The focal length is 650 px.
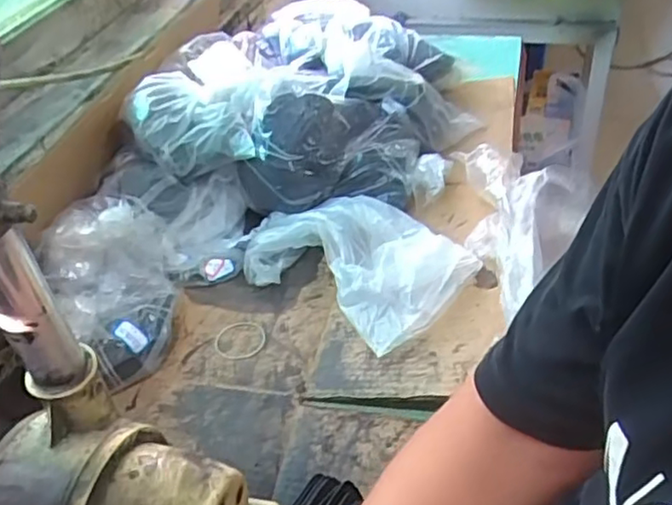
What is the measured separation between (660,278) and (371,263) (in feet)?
1.544

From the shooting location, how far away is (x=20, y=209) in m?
0.293

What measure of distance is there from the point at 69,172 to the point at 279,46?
0.447m

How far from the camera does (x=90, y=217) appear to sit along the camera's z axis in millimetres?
719

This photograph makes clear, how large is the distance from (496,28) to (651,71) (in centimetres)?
141.1

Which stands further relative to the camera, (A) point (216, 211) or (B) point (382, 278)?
(A) point (216, 211)

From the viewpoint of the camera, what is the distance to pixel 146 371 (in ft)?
2.216

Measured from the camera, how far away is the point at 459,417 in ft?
1.330

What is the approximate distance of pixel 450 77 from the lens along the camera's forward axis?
3.403 ft

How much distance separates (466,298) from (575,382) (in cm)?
35.3

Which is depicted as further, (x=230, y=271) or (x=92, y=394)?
(x=230, y=271)

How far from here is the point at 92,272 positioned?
0.729 meters

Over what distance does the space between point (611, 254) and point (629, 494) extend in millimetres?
113

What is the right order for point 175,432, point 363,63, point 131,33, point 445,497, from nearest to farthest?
point 445,497 → point 175,432 → point 363,63 → point 131,33

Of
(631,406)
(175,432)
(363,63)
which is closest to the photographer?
(631,406)

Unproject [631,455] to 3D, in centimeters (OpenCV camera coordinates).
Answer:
(13.7, 9.4, 30.0)

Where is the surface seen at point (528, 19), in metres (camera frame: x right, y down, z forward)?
(0.439, -0.531, 1.473)

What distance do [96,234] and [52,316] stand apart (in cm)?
38.0

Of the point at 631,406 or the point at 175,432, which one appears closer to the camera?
the point at 631,406

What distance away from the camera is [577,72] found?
1.964 meters

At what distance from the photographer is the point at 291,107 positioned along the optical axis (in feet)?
2.540

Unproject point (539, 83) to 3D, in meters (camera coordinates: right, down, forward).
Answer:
(0.631, -0.524, 2.002)

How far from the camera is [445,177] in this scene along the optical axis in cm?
83.4
